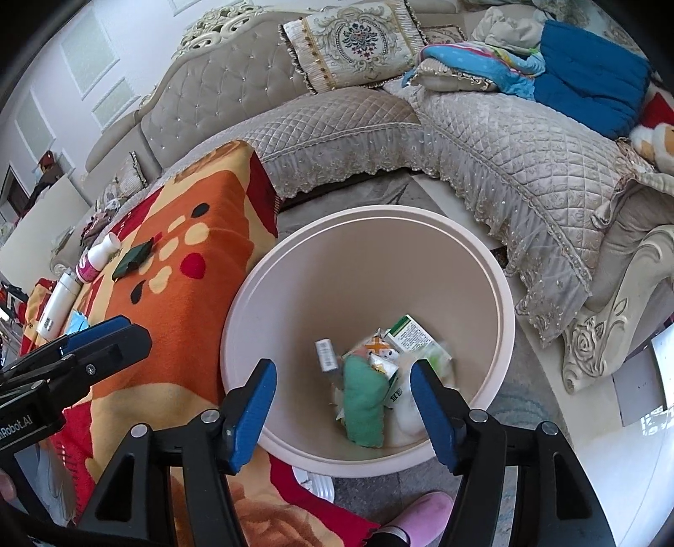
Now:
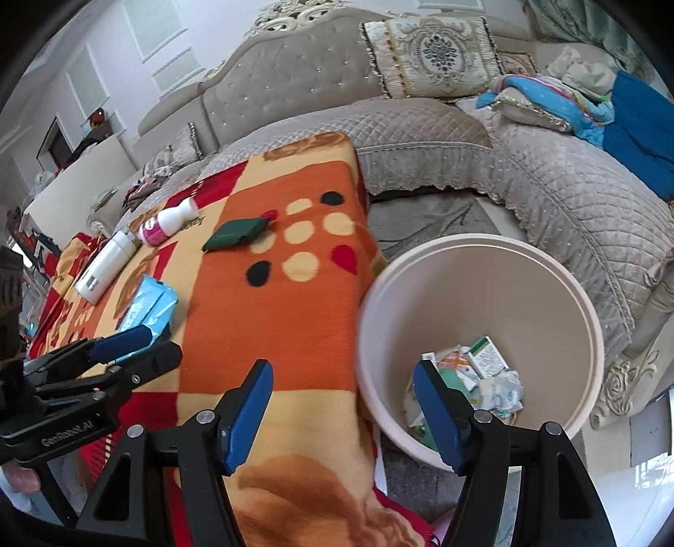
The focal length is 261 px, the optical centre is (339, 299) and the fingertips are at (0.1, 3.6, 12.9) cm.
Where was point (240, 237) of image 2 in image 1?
[128, 264]
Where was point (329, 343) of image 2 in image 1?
[162, 344]
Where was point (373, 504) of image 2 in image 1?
[267, 501]
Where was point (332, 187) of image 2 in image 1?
[206, 198]
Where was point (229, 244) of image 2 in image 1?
[124, 271]
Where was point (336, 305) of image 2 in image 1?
[172, 310]
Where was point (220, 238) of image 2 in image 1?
[120, 267]
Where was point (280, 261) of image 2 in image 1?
[151, 278]
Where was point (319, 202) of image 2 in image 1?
[190, 216]
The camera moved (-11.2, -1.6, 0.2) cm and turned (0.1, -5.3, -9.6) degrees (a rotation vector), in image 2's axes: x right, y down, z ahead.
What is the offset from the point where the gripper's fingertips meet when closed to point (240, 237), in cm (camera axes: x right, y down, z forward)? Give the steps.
Match in image 1: (128, 264)
Lens distortion: too large to triangulate
Estimated depth: about 24.8 cm
Right of the camera: about -10.1 cm
Down from the camera: about -6.3 cm
From the fingertips = (right, down, depth) - fingertips = (-10.1, -6.3, 24.8) - (0.1, 3.6, 12.9) = (-10.2, -9.9, 11.9) cm
Would closing now pinch that exact spot? no
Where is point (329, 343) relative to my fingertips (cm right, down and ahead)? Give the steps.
Match in image 1: (162, 344)
Lens distortion: too large to triangulate
Estimated depth: about 16.9 cm
Right of the camera = (x - centre x) * depth / focal length = (329 - 339) * 16.9 / 261 = -0.6 cm
Down from the camera = (y - centre y) * depth / focal length = (343 - 299) * 16.9 / 261 = 2.8 cm
From the fingertips = (right, down, depth) - fingertips = (-0.6, 2.8, 16.9) - (0.1, 3.6, 12.9) = (-0.7, -0.8, 4.0) cm
Would closing now pinch that exact spot? no
